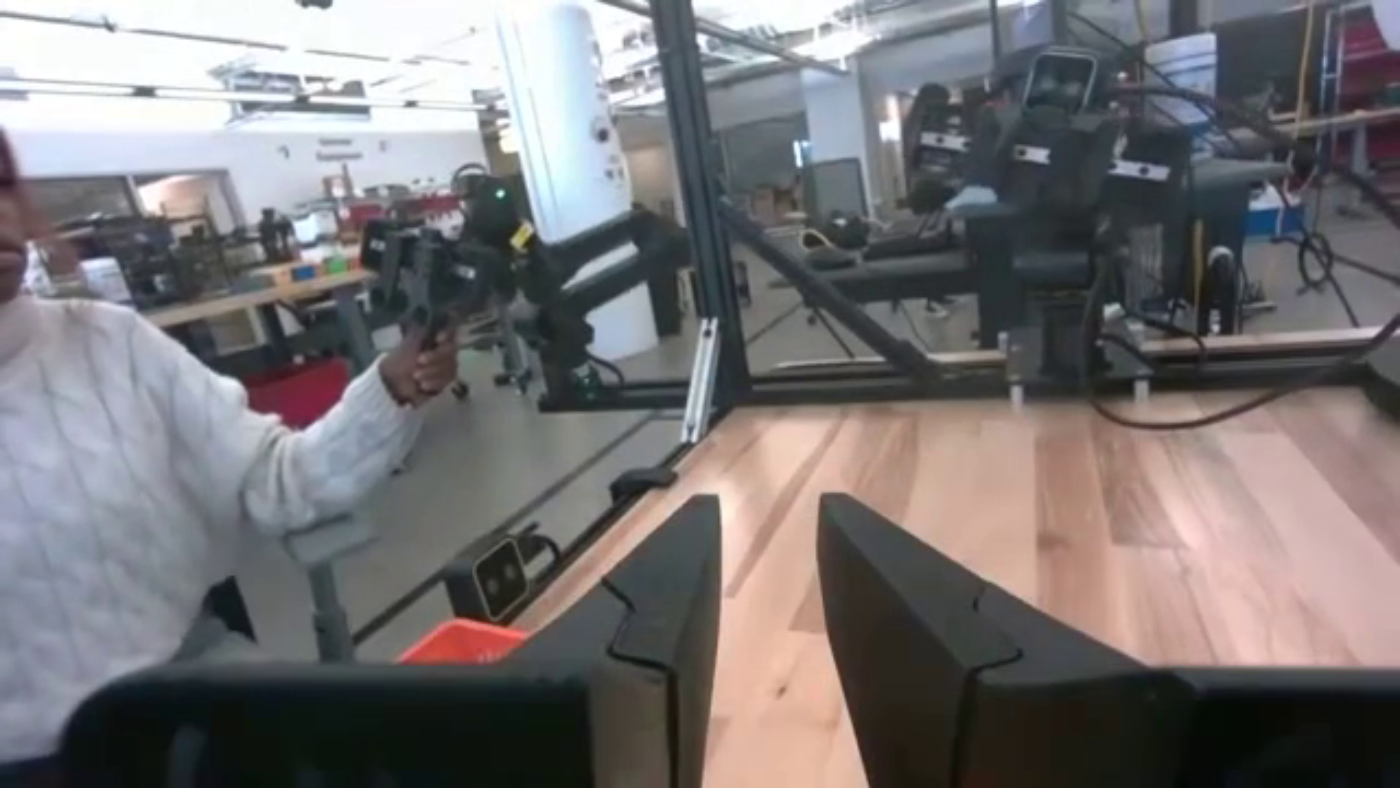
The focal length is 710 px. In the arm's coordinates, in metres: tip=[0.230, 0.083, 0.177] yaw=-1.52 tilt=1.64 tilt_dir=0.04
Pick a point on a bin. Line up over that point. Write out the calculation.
Bin: pixel (467, 642)
Where the gripper would land: below the image
Gap right in the image ≈ -0.152 m
Gap up in the image ≈ 0.213 m
Image right, in the arm's axes = (cos(yaw), sin(yaw)) = (cos(-1.52), sin(-1.52)) = (0.051, -0.999)
Image up, in the arm's axes = (-sin(yaw), cos(yaw)) = (0.999, 0.051)
Move = gap right * image right + gap up * image up = -0.152 * (0.051, -0.999) + 0.213 * (0.999, 0.051) = (0.205, 0.163) m
New position = tip + move = (0.230, 0.083) + (0.205, 0.163) = (0.435, 0.246) m
Length of the move = sqrt(0.205^2 + 0.163^2) = 0.262 m
Lined up before the move (within 0.02 m)? 0.262 >= 0.02, so no
